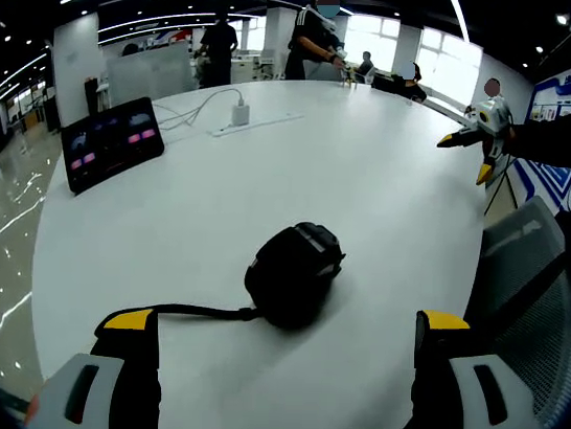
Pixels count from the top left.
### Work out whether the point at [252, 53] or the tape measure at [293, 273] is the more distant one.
I'd go with the point at [252, 53].

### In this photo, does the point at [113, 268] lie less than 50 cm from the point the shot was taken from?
yes

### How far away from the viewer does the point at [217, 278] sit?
Somewhere near 22.9 cm.

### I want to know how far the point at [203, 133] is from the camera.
Roughly 50.7 cm.

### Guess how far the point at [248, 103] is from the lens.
Depth: 73.5 cm.

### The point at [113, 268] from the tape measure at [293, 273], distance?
I'd say 23.3 cm.

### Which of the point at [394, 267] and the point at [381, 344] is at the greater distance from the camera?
It's the point at [394, 267].

